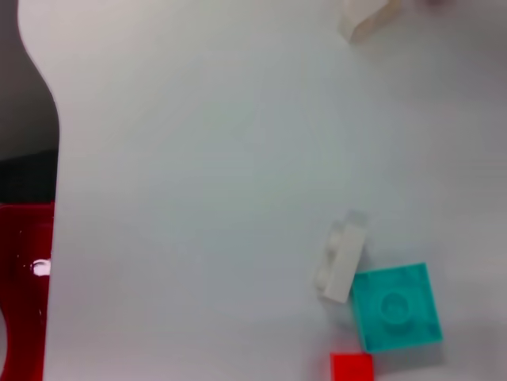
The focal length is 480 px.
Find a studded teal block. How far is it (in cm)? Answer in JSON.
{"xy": [396, 308], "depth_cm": 19.7}
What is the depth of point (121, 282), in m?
0.206
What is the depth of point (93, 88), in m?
0.226
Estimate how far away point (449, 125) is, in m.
0.224
